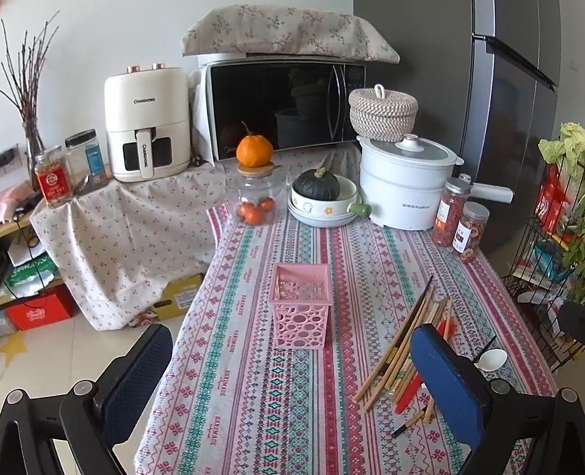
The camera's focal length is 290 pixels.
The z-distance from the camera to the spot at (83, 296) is 67 cm.
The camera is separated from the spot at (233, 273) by 53 cm.
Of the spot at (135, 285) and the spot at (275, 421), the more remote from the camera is the spot at (135, 285).
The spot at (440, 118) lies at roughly 76 cm from the camera.
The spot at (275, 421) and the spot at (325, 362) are 11 cm apart.
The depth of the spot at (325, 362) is 37 cm.
